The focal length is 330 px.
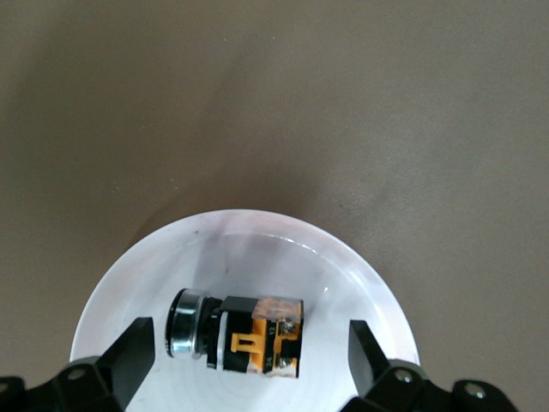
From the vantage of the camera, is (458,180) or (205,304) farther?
(458,180)

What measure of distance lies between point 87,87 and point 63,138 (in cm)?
3.4

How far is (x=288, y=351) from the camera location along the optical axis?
0.503 ft

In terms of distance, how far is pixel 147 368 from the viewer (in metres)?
0.14

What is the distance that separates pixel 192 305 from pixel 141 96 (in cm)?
12.6

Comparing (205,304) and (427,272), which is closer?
(205,304)

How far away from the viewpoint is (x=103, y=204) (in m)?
0.20

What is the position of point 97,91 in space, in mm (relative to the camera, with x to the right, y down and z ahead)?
(-109, -70, 200)

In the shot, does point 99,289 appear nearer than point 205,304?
No

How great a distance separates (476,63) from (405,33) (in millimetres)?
43

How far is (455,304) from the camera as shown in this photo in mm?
186

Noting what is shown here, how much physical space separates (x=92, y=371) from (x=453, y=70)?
22.1cm

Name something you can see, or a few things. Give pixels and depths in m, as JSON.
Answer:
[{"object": "pale pink plate", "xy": [258, 245], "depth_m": 0.183}, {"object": "orange switch", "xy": [250, 336], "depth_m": 0.154}]

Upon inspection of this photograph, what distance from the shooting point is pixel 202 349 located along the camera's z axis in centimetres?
15.6

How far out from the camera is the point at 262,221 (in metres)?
0.18

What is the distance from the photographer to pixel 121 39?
19.8 centimetres

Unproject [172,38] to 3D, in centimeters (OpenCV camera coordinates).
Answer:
(-6.2, -10.1, 19.6)

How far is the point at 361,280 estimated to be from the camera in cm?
17.8
